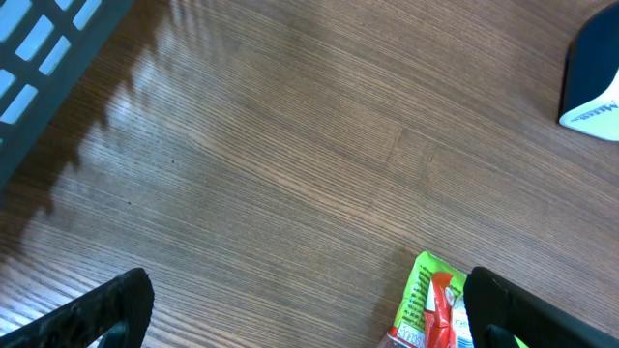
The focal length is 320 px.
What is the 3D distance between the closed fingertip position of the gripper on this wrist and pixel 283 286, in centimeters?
16.9

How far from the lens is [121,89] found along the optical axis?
9.80 inches

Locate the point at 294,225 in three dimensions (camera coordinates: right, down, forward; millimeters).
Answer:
(-14, 42, 261)

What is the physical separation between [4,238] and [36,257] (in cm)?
2.5

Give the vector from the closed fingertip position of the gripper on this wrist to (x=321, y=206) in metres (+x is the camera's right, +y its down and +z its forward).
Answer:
(0.010, -0.007, 0.172)

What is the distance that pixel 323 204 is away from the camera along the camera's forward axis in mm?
268

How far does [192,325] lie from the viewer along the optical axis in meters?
0.238

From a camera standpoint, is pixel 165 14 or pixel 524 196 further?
pixel 524 196

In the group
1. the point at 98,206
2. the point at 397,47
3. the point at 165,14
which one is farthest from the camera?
the point at 397,47

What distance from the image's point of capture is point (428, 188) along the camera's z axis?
0.288 m

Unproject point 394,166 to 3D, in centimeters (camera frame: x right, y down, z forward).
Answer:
(7.5, -0.7, 28.4)

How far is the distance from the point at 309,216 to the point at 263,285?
0.067 meters

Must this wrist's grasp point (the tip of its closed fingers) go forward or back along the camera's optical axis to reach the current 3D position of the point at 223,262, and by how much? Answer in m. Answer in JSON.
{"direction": "forward", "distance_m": 0.152}

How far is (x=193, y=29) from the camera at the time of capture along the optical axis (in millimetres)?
266

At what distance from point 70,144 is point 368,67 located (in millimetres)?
256

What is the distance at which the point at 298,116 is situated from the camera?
27.3 cm

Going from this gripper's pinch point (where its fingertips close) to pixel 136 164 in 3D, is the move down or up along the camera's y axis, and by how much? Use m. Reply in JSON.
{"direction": "up", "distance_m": 0.042}

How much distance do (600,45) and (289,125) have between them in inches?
11.76

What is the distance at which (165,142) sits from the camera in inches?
9.85

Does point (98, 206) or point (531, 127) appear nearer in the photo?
point (98, 206)

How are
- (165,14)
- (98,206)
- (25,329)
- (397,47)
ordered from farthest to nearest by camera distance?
(397,47) → (165,14) → (98,206) → (25,329)

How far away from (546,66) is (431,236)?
22.7cm

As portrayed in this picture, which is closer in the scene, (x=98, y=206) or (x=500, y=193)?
(x=98, y=206)

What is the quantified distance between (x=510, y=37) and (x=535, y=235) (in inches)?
8.07

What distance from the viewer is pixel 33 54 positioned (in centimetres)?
17.7

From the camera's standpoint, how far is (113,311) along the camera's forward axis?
79mm

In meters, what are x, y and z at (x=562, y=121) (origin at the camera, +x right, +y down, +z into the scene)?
(0.255, -0.054, 0.315)
